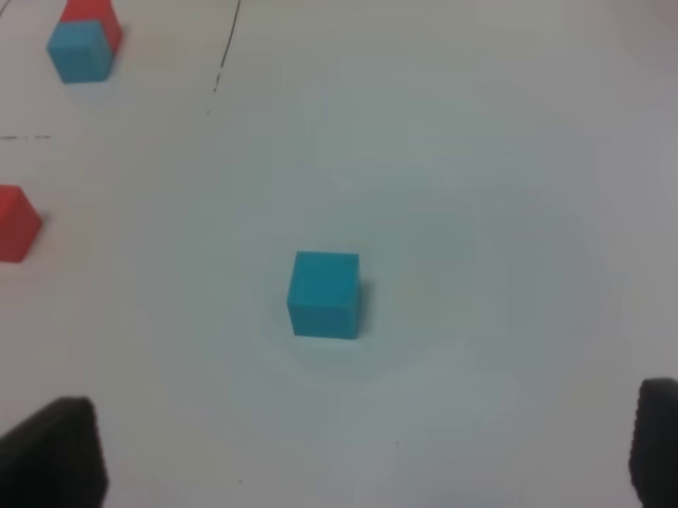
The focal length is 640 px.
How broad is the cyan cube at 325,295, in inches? Around 1.7 in
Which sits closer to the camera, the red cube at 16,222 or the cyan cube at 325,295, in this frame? The cyan cube
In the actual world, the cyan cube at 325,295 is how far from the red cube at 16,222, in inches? Around 9.0 in
